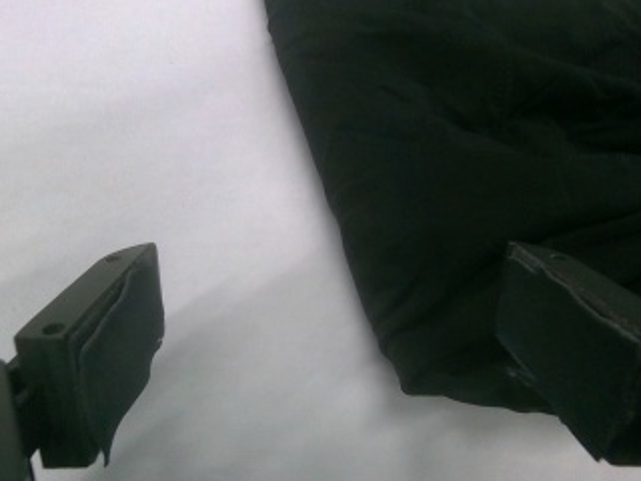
Between the surface at (79, 149) and the surface at (17, 369), the greater distance from the camera belongs to the surface at (79, 149).
The distance from the camera to the surface at (595, 413) is 7 centimetres.
The camera depth at the surface at (29, 195) is 12 centimetres.
